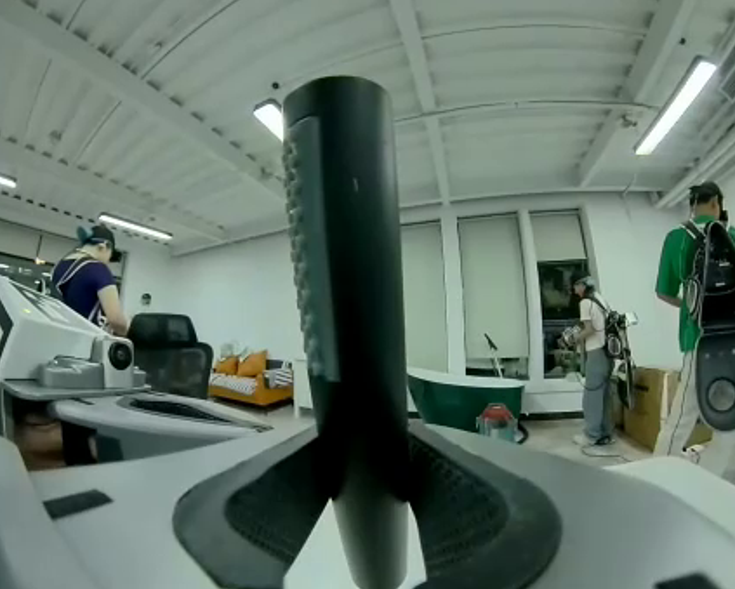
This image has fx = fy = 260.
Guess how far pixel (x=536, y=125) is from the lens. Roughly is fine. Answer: Its depth is about 78 in.
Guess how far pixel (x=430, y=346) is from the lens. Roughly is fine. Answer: Its depth is about 131 in.
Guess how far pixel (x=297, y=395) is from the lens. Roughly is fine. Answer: Its depth is about 128 in.
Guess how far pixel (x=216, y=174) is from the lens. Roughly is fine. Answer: Its depth is about 110 in.
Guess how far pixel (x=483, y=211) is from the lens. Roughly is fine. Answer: Its depth is about 126 in.
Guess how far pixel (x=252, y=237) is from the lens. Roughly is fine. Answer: Its depth is about 173 in.
